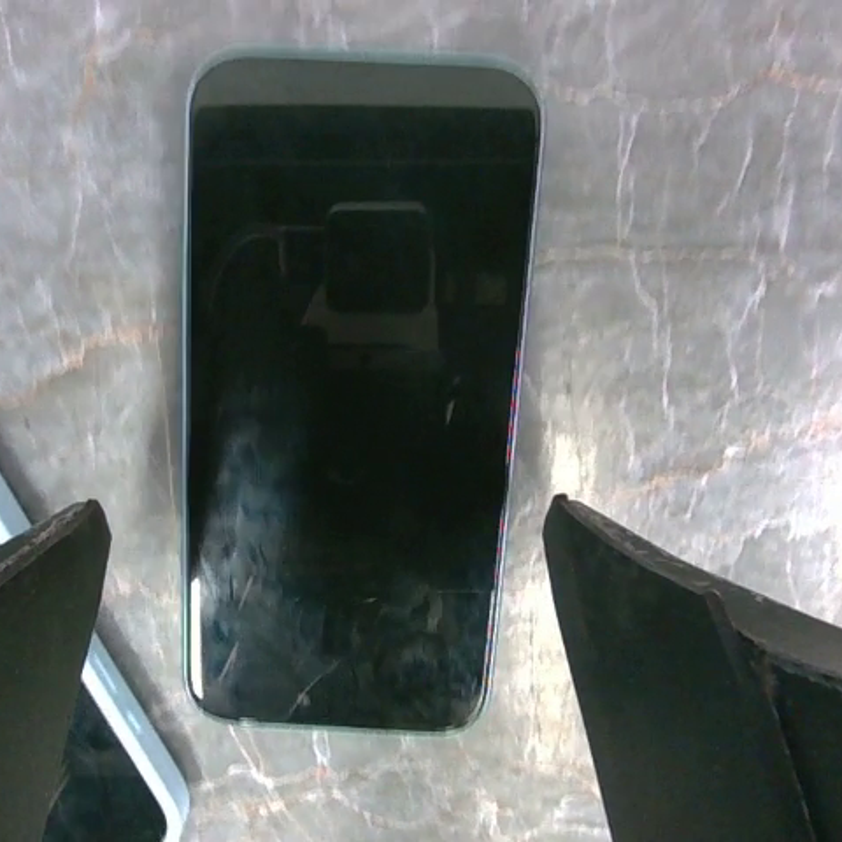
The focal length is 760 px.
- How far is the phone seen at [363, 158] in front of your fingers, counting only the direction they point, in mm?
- 56 mm.
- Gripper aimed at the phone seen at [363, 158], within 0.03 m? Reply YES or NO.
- NO.
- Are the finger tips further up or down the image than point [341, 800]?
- Up.
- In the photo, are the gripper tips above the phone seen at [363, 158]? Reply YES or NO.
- NO.
